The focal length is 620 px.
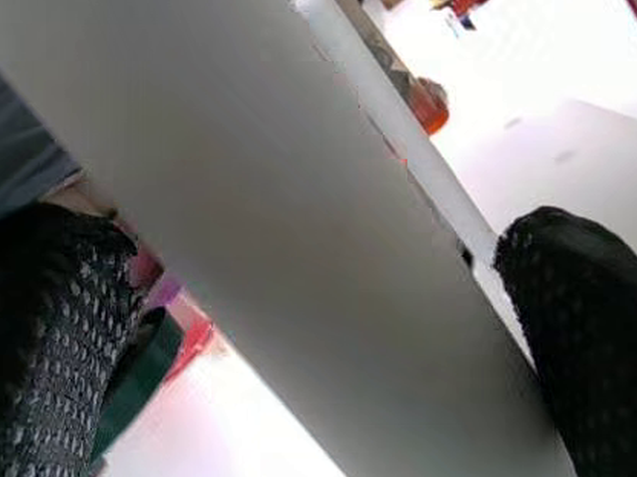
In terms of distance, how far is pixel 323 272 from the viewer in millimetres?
78

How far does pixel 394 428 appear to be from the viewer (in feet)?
0.28

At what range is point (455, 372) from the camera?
8.3 centimetres

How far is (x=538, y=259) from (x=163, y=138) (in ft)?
0.18

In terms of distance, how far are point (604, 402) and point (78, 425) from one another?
0.06 meters

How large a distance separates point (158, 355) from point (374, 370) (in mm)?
788

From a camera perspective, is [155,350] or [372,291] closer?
[372,291]

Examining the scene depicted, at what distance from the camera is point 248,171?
74 mm

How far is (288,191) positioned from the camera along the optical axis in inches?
2.97

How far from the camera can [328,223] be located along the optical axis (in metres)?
0.08

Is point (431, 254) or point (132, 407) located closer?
point (431, 254)

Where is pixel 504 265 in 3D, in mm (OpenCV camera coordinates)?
(29, 4, 102)

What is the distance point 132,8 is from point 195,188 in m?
0.02

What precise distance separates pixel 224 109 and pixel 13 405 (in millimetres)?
40

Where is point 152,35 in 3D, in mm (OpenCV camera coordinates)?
(-19, -24, 69)

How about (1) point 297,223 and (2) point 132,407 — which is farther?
(2) point 132,407

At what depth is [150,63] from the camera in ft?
0.23

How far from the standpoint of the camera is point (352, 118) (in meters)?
0.08

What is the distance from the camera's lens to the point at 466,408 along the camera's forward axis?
84mm

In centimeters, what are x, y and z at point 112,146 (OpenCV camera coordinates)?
(-2.5, -1.1, 7.4)
